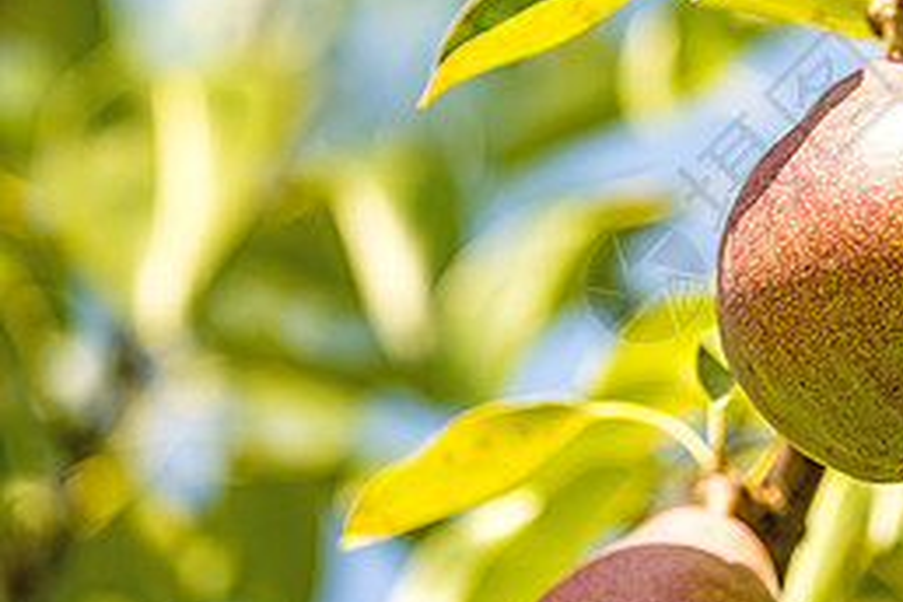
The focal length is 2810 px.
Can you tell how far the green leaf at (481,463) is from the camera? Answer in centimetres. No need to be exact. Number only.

55

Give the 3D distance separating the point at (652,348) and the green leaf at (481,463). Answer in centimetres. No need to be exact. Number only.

11

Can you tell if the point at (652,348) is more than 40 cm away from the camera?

Yep.

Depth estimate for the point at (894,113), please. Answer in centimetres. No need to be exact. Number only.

45

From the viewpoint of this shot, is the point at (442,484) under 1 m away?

Yep.

